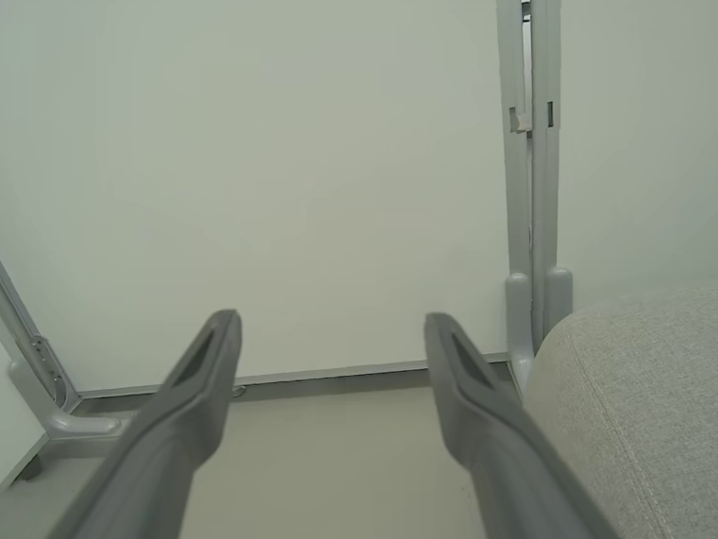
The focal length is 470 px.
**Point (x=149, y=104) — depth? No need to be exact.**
Maybe 72 cm.

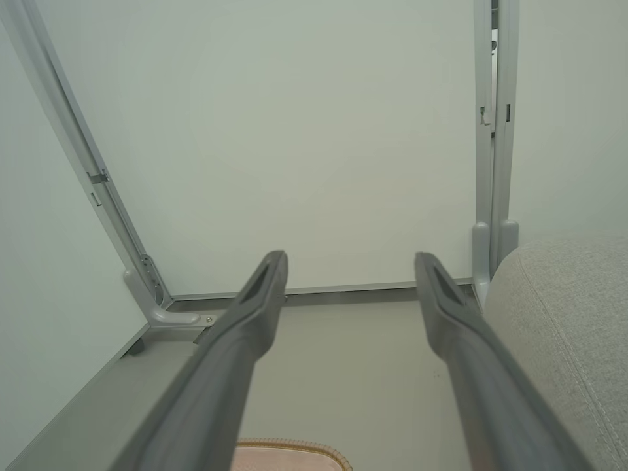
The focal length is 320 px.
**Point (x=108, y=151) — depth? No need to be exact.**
Maybe 89 cm.

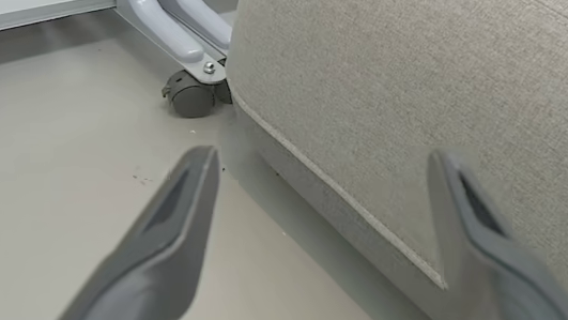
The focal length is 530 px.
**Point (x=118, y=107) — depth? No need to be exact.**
Maybe 64 cm.

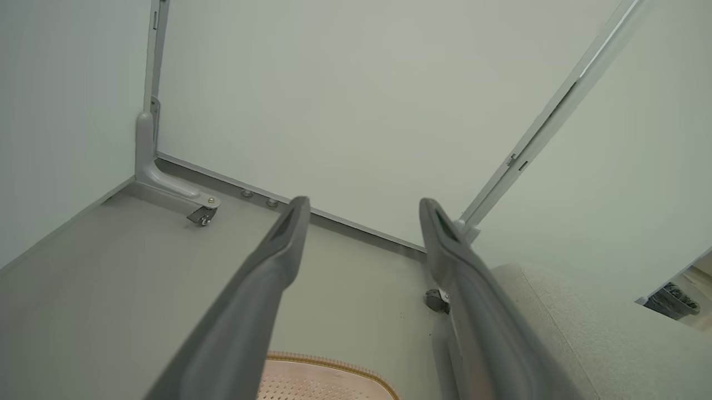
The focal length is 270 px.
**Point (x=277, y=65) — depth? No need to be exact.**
Maybe 66 cm.

